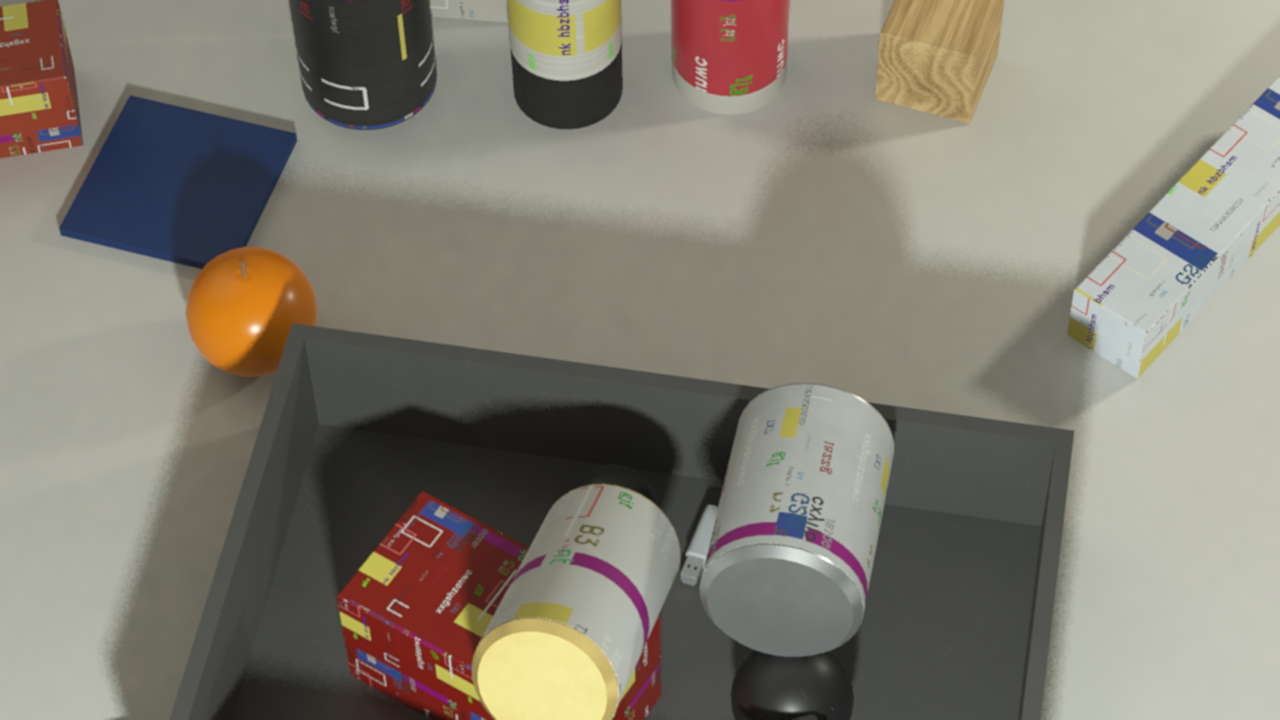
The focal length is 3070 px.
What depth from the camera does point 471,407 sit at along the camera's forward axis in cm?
150.9

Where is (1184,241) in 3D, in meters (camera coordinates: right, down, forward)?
(0.277, -0.060, 1.560)

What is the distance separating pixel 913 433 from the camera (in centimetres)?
146.0

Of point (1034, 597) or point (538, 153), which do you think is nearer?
point (1034, 597)

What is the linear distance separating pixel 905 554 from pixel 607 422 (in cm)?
15.9

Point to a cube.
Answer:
[938,54]

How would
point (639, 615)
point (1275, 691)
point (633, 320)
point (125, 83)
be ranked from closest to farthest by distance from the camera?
point (639, 615), point (1275, 691), point (633, 320), point (125, 83)

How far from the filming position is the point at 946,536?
1500mm

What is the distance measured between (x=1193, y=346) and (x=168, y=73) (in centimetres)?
57.6

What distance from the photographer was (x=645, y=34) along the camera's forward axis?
170.2cm

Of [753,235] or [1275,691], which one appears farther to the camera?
[753,235]

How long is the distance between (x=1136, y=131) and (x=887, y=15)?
0.156 metres

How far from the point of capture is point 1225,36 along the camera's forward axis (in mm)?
1696

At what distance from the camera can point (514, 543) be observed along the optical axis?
4.643ft

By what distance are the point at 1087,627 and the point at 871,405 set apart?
0.150 meters

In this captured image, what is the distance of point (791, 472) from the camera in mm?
1377

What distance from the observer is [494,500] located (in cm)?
151.6

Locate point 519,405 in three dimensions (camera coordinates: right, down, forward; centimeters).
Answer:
(-5.9, 2.2, 150.0)
